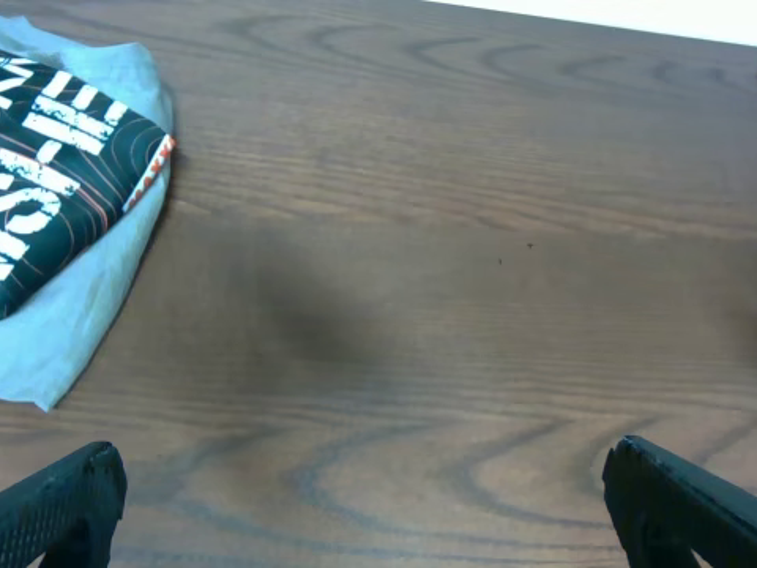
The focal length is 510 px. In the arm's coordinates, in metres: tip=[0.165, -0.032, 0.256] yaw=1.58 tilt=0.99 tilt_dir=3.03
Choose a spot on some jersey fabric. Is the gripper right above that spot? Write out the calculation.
Jersey fabric: at (10, 160)
Spot straight below the gripper: (282, 547)
Offset right in the image ≈ -0.201 m
Offset up in the image ≈ 0.218 m
Image right, in the arm's axes = (cos(yaw), sin(yaw)) = (cos(1.58), sin(1.58)) = (-0.009, 1.000)
Image up, in the arm's axes = (-sin(yaw), cos(yaw)) = (-1.000, -0.009)
Move = offset right × image right + offset up × image up = -0.201 × (-0.009, 1.000) + 0.218 × (-1.000, -0.009) = (-0.216, -0.203) m
Goal = tip + move = (0.165, -0.032) + (-0.216, -0.203) = (-0.051, -0.235) m
Distance to move = √((-0.216)² + (-0.203)²) = 0.296 m
Lined up (within 0.02 m)? 0.296 ≥ 0.02, so no
